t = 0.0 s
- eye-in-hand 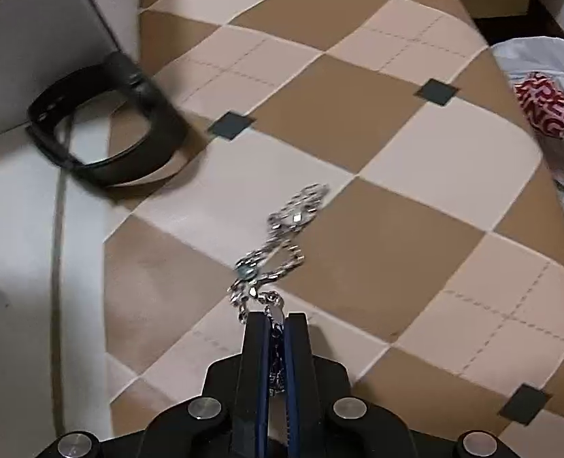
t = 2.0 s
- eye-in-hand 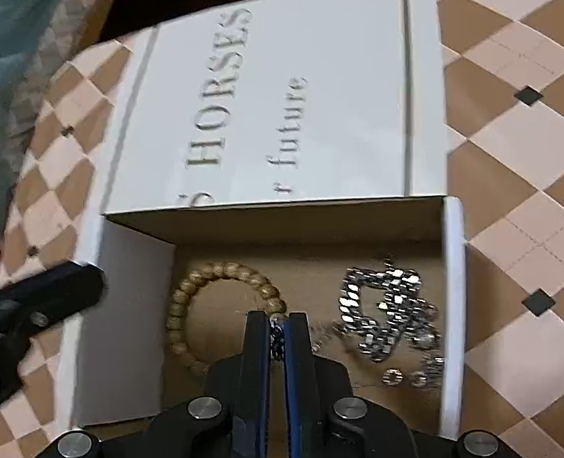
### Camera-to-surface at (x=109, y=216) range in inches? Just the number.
8.4

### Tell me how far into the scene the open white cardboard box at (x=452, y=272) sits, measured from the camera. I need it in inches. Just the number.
5.5

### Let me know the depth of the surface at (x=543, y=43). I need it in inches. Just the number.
8.4

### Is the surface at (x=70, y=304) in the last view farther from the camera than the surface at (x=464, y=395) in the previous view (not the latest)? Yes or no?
Yes

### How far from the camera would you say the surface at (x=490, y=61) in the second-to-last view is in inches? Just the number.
6.2

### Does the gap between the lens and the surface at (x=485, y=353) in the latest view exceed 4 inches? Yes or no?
Yes

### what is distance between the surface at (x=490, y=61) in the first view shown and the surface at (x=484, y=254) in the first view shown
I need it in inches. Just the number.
3.5

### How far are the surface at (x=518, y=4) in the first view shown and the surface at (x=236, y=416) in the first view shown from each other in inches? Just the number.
32.2

